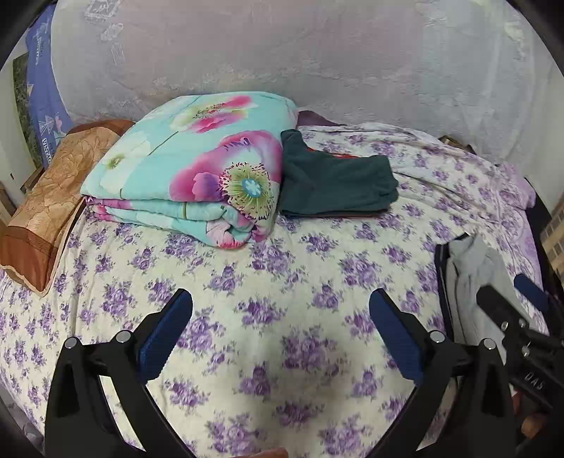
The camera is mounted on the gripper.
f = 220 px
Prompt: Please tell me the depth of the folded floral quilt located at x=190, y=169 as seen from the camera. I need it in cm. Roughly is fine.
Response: ~31 centimetres

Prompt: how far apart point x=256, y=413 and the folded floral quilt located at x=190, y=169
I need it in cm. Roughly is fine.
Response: ~37 centimetres

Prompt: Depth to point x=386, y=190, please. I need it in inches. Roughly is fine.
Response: ~18 inches

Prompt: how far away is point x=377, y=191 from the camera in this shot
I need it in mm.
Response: ~449 millimetres

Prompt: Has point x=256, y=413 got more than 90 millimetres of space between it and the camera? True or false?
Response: true

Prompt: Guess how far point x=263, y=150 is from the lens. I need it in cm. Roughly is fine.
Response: ~37 centimetres

